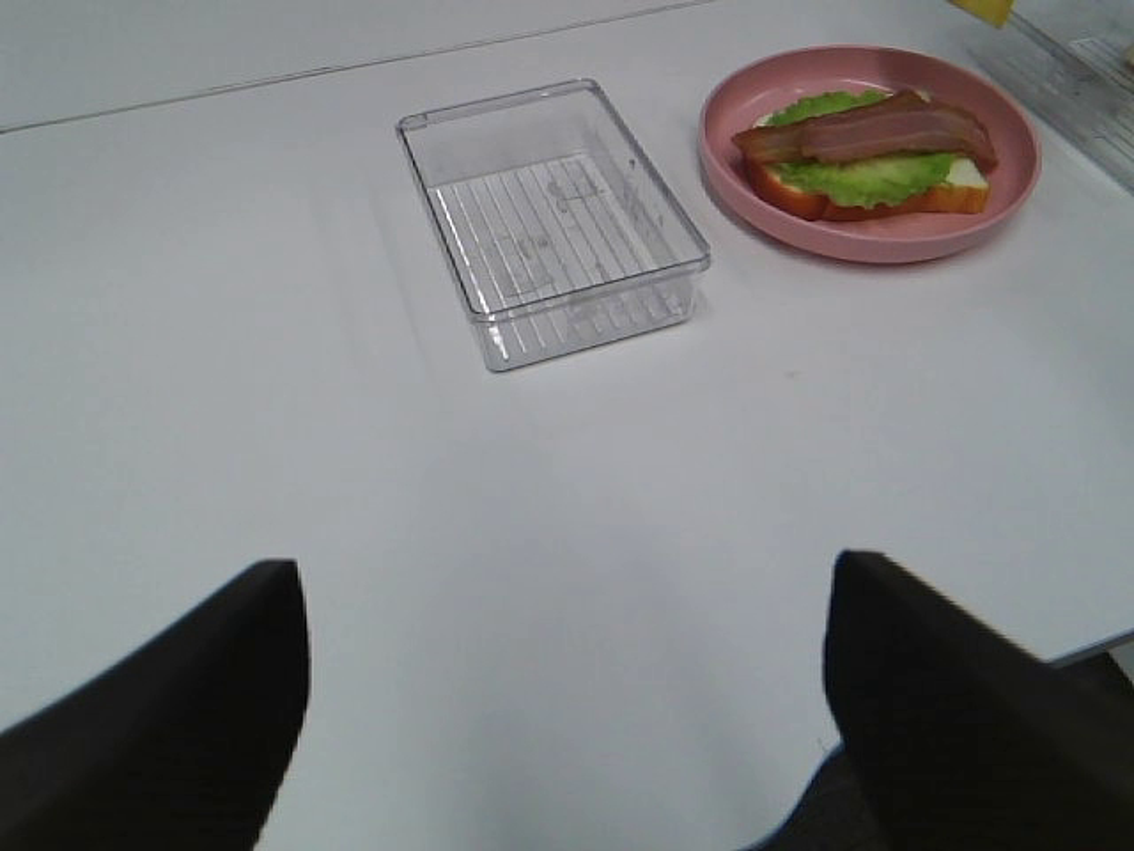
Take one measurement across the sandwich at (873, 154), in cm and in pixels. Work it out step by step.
Real size: about 15.3 cm
Edges: (744, 161), (993, 149)
Apparent size = sqrt((993 - 744)^2 + (161 - 149)^2) = 249 px
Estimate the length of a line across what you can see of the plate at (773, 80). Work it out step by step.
Real size: about 20.5 cm
Edges: (700, 155), (1039, 155)
Apparent size = 1039 - 700 = 339 px
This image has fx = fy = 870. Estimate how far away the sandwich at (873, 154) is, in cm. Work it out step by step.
Depth = focal length * real size / apparent size = 870 * 15.3 / 249 = 53.5 cm
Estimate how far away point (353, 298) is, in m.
0.512
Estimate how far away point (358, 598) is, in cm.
38.7
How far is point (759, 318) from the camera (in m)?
0.496
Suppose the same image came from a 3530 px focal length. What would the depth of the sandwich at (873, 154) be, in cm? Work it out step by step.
Depth = focal length * real size / apparent size = 3530 * 15.3 / 249 = 216.9 cm
